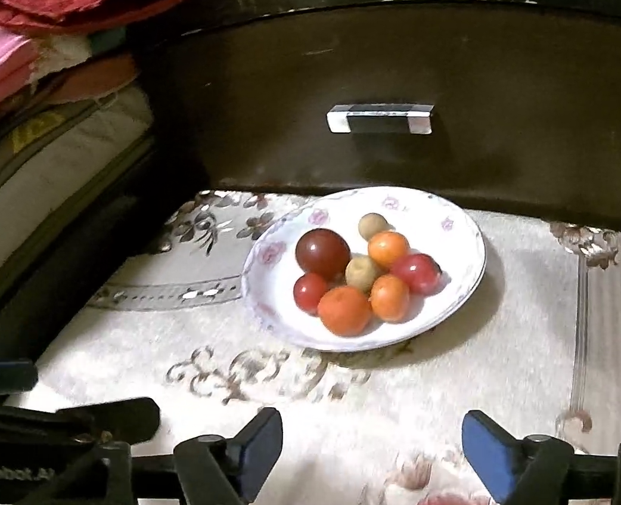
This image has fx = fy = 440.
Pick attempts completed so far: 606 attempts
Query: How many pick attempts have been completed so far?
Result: So far, 606 attempts have been completed.
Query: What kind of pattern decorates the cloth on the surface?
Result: Floral
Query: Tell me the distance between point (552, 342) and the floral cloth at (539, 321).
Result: About 20 mm.
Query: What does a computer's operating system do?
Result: It manages the computer's hardware and lets other programs run.
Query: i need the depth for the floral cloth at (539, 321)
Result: About 269 mm.
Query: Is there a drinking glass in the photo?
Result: No
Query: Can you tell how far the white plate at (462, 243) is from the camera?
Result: About 318 mm.
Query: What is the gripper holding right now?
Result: Nothing, it is empty
